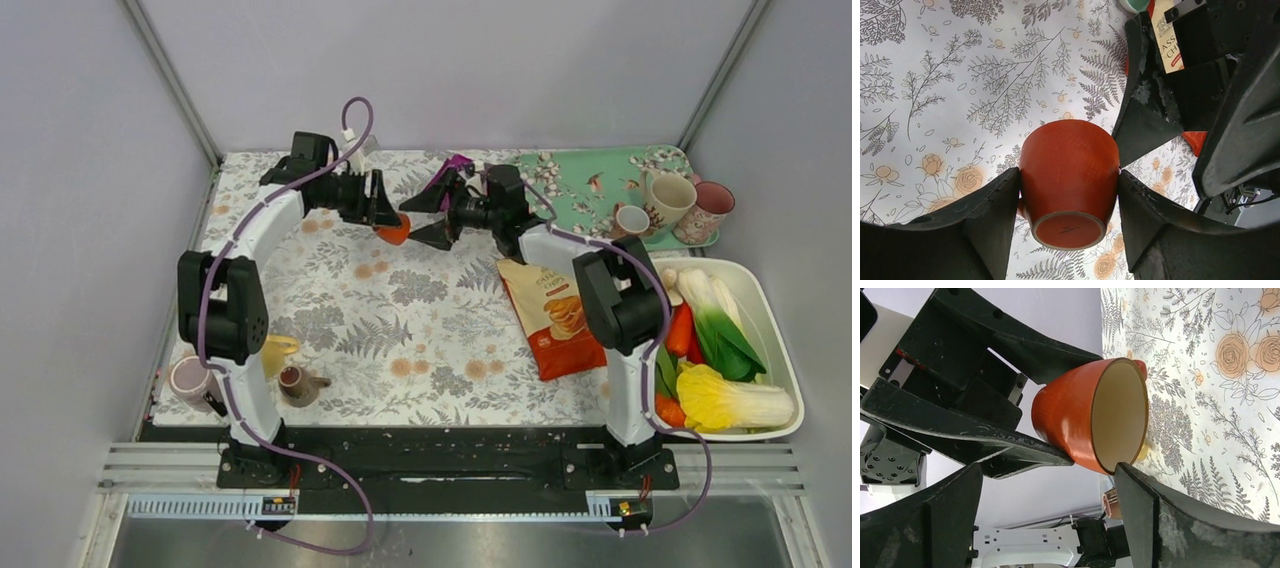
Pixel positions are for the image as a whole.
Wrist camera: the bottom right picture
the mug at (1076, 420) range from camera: 13.4 cm
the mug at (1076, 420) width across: 6.9 cm
